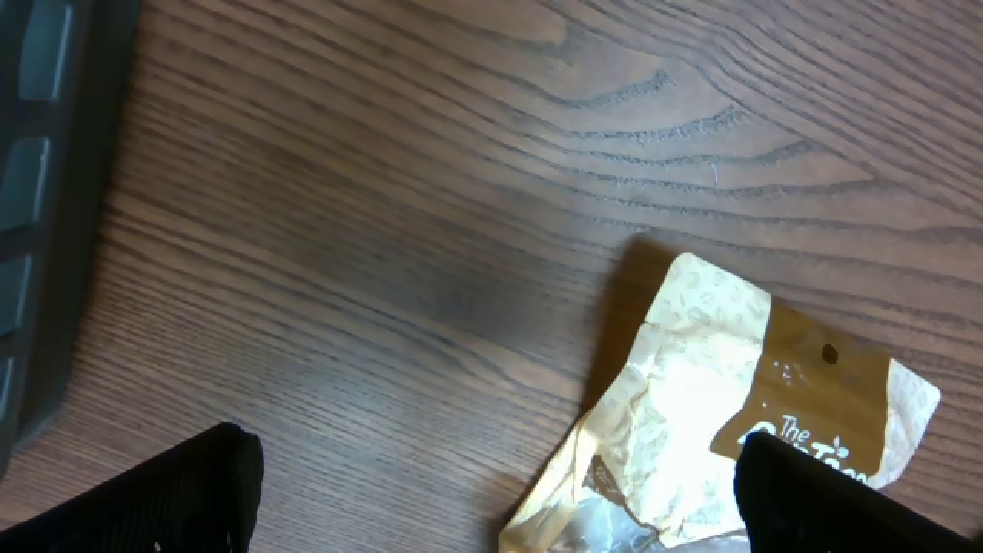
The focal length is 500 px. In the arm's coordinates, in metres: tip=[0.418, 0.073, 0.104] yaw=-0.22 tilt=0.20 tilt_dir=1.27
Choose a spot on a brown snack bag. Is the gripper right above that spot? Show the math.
Brown snack bag: at (738, 390)
Spot straight below the gripper: (486, 291)
Gap right in the image: about 0.088 m
Gap up in the image: about -0.023 m
Image right, in the arm's axes = (cos(yaw), sin(yaw)) = (cos(-0.22), sin(-0.22)) = (0.976, -0.218)
Image up, in the arm's axes = (-sin(yaw), cos(yaw)) = (0.218, 0.976)
Move = gap right * image right + gap up * image up = 0.088 * (0.976, -0.218) + (-0.023) * (0.218, 0.976) = (0.081, -0.042) m
New position = tip + move = (0.418, 0.073) + (0.081, -0.042) = (0.499, 0.031) m
Distance to move = sqrt(0.081^2 + (-0.042)^2) = 0.091 m
Lined up (within 0.02 m)? 0.091 >= 0.02, so no
